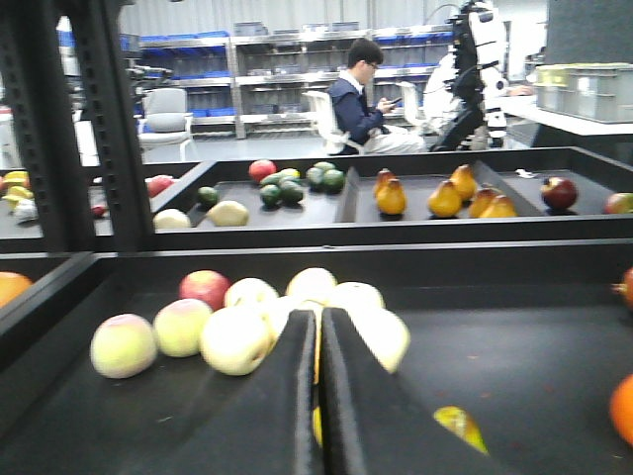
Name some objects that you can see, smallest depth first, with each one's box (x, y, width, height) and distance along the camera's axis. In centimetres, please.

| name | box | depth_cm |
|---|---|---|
| orange fruit | [609, 374, 24, 71] | 46.9 |
| red apple | [179, 270, 52, 41] | 73.2 |
| yellow pear | [480, 195, 37, 23] | 99.5 |
| red apple | [604, 193, 29, 21] | 100.3 |
| yellow pear | [468, 187, 31, 31] | 105.7 |
| red apple | [540, 177, 38, 33] | 113.7 |
| yellow pear | [427, 180, 35, 38] | 114.9 |
| yellow pear | [376, 178, 31, 37] | 117.7 |
| yellow pear | [450, 164, 28, 37] | 124.5 |
| yellow pear | [373, 168, 24, 29] | 125.6 |
| green avocado | [280, 180, 24, 24] | 131.4 |
| red apple | [248, 159, 29, 24] | 153.7 |
| gray plastic bin | [536, 63, 97, 60] | 199.0 |

